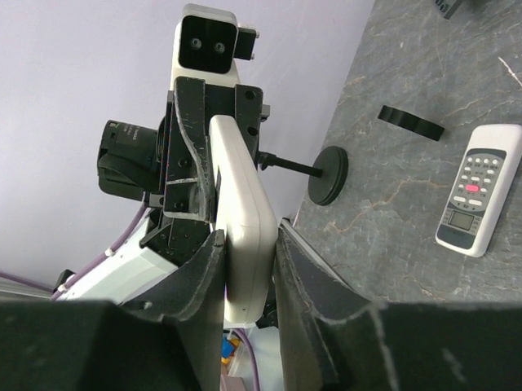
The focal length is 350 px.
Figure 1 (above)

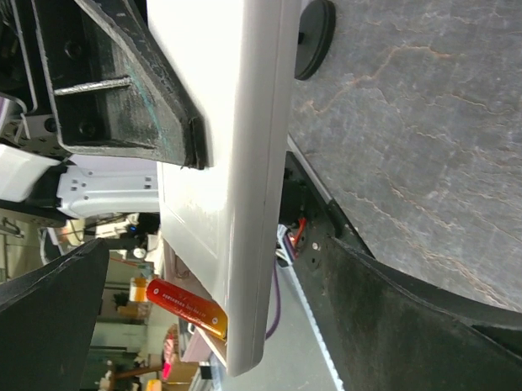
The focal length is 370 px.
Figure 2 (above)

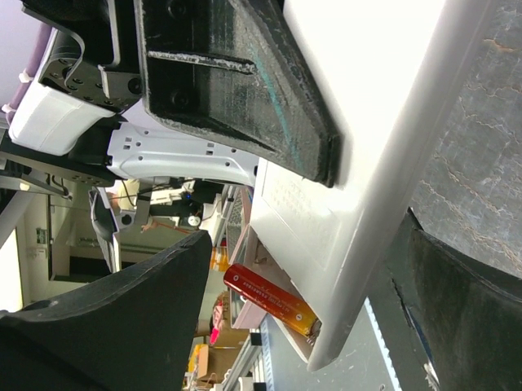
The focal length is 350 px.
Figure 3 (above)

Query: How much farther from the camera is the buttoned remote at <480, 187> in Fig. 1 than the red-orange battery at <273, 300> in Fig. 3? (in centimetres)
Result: 21.4
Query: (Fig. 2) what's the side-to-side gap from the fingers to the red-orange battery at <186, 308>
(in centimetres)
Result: left 1.0
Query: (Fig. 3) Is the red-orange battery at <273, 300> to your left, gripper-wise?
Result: yes
